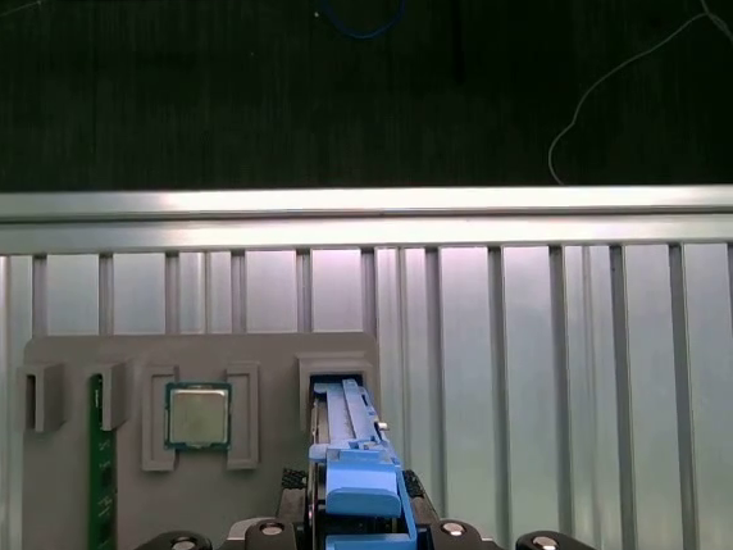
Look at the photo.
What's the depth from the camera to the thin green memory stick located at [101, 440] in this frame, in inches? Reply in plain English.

The distance from the camera to the thin green memory stick located at [101, 440] is 10.9 in.

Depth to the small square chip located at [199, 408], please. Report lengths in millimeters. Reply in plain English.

The small square chip located at [199, 408] lies at roughly 283 mm from the camera.

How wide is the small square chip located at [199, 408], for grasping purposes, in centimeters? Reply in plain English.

The small square chip located at [199, 408] measures 3.5 cm across.

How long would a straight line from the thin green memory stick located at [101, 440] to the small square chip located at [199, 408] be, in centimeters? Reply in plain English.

The segment joining the thin green memory stick located at [101, 440] and the small square chip located at [199, 408] has a length of 5.5 cm.

